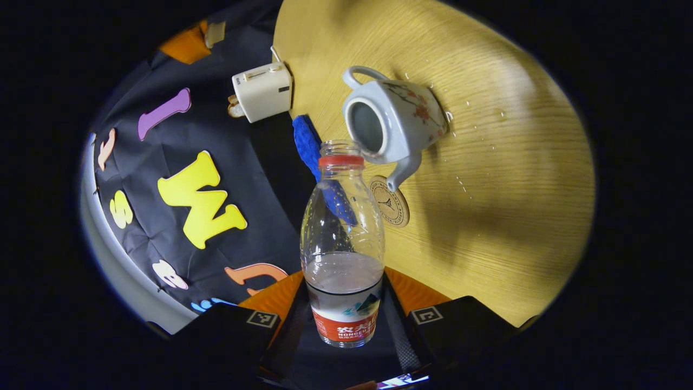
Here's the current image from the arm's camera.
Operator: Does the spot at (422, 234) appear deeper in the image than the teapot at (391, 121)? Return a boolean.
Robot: true
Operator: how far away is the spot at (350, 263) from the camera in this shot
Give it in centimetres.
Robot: Roughly 9.3 centimetres from the viewpoint.
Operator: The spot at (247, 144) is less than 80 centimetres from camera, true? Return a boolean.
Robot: true
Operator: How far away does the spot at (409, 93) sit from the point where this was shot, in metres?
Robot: Around 0.111 metres.
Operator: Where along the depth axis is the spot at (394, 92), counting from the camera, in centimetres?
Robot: Roughly 10.4 centimetres from the viewpoint.
